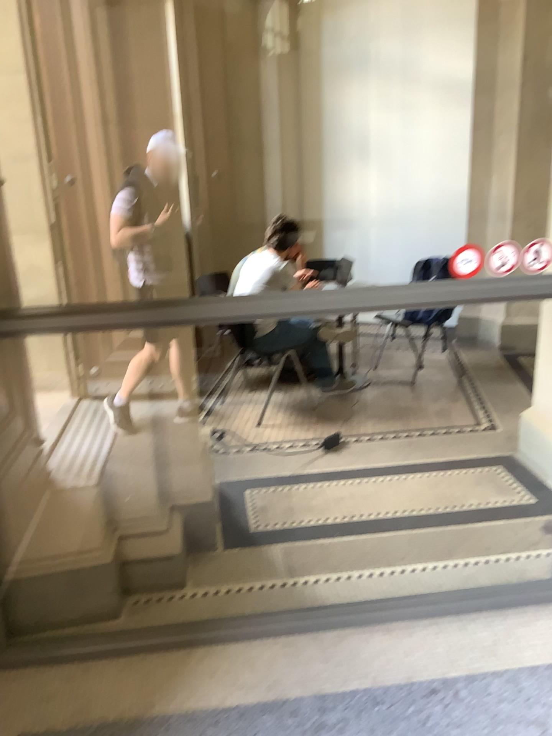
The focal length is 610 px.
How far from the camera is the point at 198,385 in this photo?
4.49m

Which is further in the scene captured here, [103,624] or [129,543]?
[129,543]

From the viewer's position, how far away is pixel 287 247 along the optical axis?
12.9ft

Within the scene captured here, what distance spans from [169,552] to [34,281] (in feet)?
3.71

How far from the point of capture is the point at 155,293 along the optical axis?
2.23 meters

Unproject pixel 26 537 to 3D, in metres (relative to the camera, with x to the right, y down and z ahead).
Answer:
(-0.87, 0.59, 2.12)

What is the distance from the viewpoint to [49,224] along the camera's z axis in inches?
75.3

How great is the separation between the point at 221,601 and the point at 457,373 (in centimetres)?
298

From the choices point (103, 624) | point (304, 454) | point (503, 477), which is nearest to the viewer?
point (103, 624)

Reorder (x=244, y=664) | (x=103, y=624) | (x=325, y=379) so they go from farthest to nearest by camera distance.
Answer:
(x=325, y=379), (x=103, y=624), (x=244, y=664)

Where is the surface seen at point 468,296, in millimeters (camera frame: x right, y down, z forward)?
(574, -209, 1838)

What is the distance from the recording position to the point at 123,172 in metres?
2.14

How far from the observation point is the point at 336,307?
5.86 feet

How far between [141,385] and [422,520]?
143 cm

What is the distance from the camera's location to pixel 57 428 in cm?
204

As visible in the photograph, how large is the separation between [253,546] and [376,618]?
2.25ft

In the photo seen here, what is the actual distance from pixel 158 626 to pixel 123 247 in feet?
4.33

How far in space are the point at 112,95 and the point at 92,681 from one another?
189 cm

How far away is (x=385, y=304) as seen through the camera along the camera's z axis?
5.89 feet

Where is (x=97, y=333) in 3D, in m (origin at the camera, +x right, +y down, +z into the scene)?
(-0.62, -0.11, 2.13)

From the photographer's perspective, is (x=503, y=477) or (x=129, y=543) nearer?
(x=129, y=543)

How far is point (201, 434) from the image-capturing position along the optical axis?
2.99 meters

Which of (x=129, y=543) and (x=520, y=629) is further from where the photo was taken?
(x=129, y=543)
